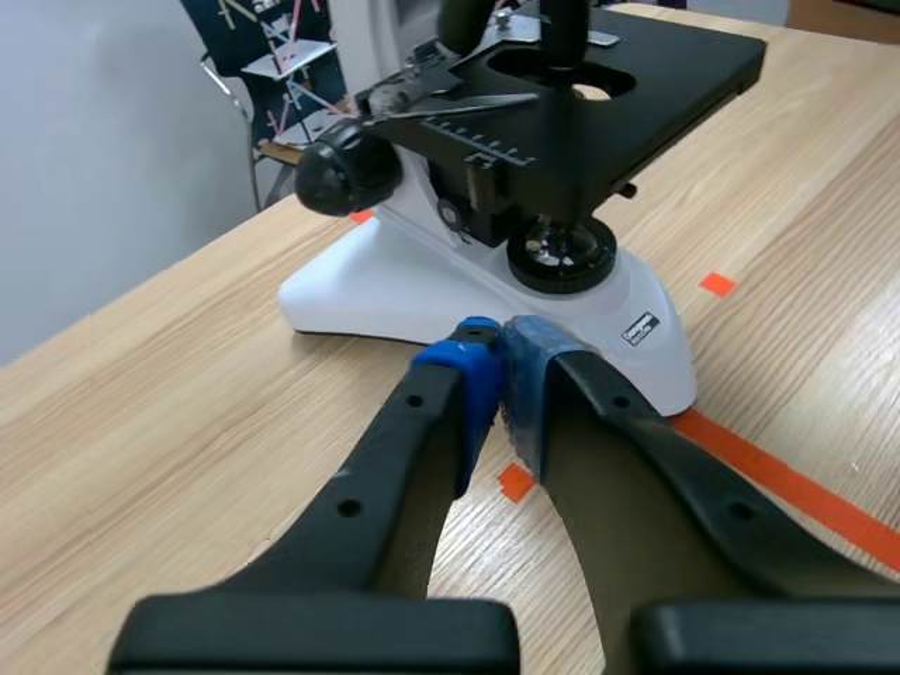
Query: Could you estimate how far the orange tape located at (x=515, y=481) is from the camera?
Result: 0.325 m
